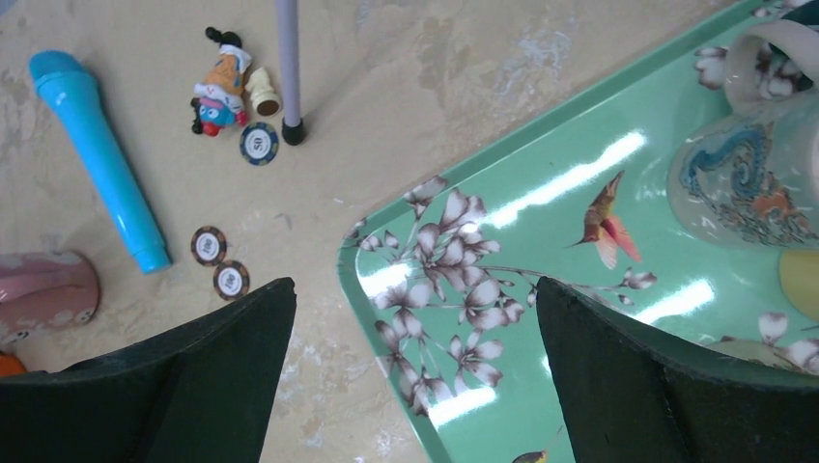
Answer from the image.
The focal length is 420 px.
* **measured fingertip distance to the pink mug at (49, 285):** 387mm
